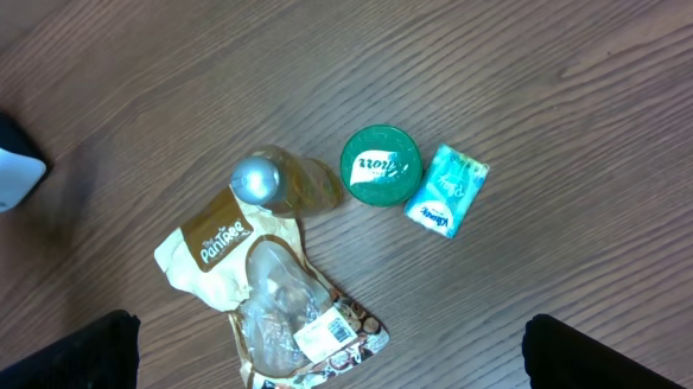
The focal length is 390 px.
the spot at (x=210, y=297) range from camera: 38.3 centimetres
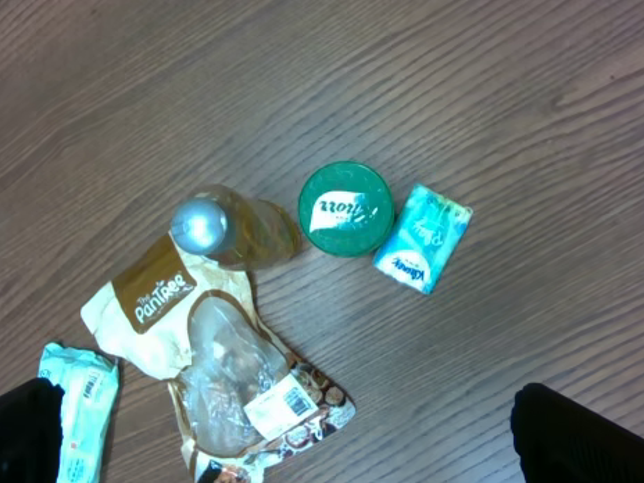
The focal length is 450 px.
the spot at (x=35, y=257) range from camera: 42.9 centimetres
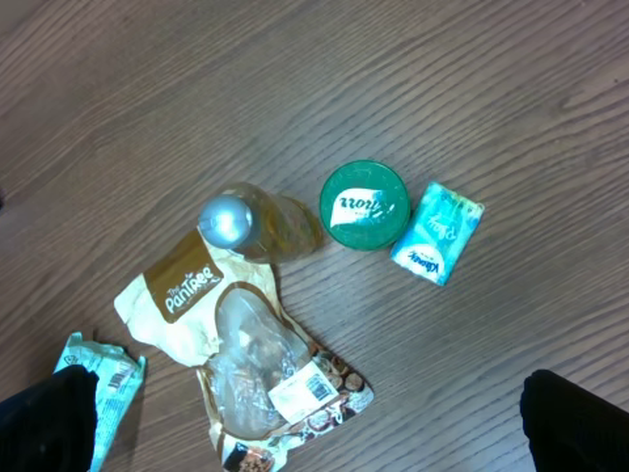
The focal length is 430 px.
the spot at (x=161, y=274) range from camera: 39.2 centimetres
